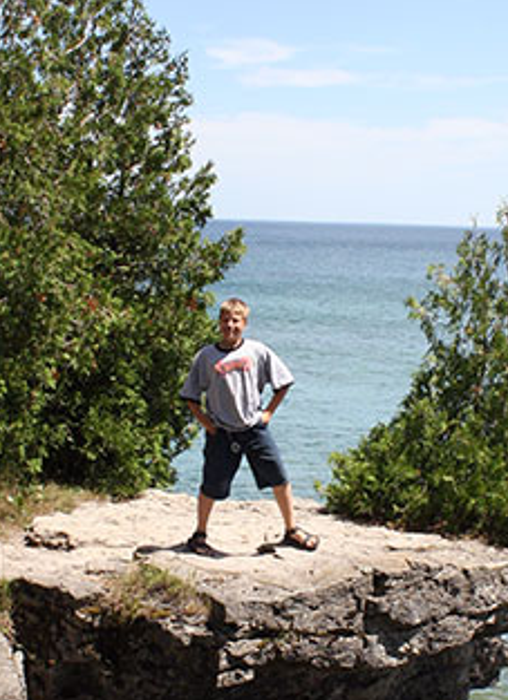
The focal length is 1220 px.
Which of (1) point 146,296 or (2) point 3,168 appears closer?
(2) point 3,168

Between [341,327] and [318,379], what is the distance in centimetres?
2344

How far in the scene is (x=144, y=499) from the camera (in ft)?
46.7

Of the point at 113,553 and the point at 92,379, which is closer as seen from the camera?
the point at 113,553

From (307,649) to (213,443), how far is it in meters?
2.19

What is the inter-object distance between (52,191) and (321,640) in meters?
6.25

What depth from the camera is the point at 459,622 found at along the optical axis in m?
11.7

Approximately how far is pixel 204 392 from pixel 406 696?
3.69 meters

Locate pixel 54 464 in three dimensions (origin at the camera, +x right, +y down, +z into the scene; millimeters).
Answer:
(-2396, 1382, 14707)

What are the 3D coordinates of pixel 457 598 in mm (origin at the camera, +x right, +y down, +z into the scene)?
(1976, 2412, 11675)

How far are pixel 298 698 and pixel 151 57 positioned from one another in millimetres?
9407

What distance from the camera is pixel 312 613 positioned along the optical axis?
10.5m

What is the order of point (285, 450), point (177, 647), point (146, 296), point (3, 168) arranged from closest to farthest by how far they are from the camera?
point (177, 647)
point (3, 168)
point (146, 296)
point (285, 450)

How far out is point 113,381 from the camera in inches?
598

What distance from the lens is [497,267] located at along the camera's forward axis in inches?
595

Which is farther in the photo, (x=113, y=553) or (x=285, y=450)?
(x=285, y=450)

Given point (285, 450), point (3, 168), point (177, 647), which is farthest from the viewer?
point (285, 450)

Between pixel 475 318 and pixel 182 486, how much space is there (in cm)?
1799

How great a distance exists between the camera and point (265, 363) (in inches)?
460

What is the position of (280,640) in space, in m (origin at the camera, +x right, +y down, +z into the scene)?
(0.23, 2.49, 10.32)

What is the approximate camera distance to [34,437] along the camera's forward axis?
44.3 feet

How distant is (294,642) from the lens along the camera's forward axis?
10376mm

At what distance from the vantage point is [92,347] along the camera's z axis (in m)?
14.7
